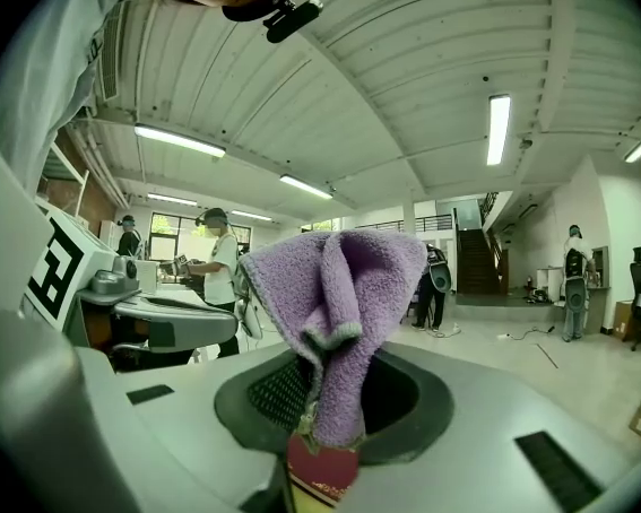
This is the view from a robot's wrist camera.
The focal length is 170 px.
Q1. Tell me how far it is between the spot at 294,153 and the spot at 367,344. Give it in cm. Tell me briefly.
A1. distance from the spot at 294,153 to the spot at 367,344 is roughly 335.0 centimetres

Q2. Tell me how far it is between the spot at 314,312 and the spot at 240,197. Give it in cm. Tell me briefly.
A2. distance from the spot at 314,312 to the spot at 240,197 is roughly 513.8 centimetres

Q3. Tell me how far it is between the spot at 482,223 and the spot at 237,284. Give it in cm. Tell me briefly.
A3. distance from the spot at 482,223 to the spot at 237,284 is roughly 614.6 centimetres

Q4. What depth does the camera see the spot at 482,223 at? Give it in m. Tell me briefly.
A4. The spot at 482,223 has a depth from the camera of 3.789 metres.

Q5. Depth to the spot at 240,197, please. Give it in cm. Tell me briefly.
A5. The range from the camera to the spot at 240,197 is 440.5 centimetres.

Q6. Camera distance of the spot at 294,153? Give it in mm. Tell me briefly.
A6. In this image, the depth of the spot at 294,153 is roughly 2788 millimetres.

